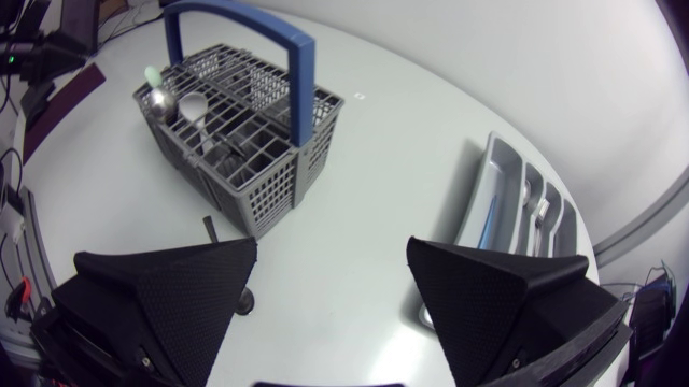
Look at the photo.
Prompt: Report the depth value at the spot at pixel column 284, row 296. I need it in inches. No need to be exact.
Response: 9

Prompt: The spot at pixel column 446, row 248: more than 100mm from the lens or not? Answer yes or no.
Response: No.

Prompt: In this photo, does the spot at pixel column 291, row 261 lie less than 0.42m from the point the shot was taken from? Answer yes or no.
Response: Yes.

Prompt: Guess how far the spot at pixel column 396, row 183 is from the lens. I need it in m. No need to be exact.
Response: 0.35

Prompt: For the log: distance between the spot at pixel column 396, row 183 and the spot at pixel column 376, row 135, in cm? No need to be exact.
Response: 9

